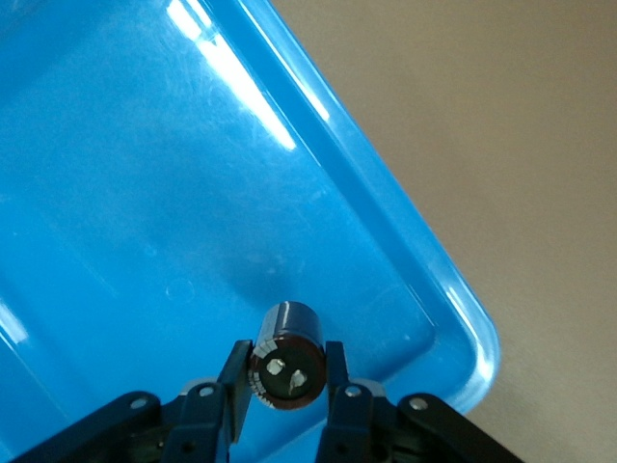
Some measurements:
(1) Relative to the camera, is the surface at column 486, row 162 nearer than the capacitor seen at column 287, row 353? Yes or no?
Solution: no
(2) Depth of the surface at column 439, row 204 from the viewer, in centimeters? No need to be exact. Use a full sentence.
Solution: The estimated depth of the surface at column 439, row 204 from the camera is 21cm.
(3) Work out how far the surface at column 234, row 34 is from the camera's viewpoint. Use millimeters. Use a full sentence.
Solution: Relative to the camera, the surface at column 234, row 34 sits at a depth of 193mm.
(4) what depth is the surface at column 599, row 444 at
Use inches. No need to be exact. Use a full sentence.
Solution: The estimated depth of the surface at column 599, row 444 from the camera is 9in.
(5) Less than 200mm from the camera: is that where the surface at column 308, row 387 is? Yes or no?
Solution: yes
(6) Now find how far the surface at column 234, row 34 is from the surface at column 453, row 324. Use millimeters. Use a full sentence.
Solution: A straight line from the surface at column 453, row 324 to the surface at column 234, row 34 would be 189mm long.
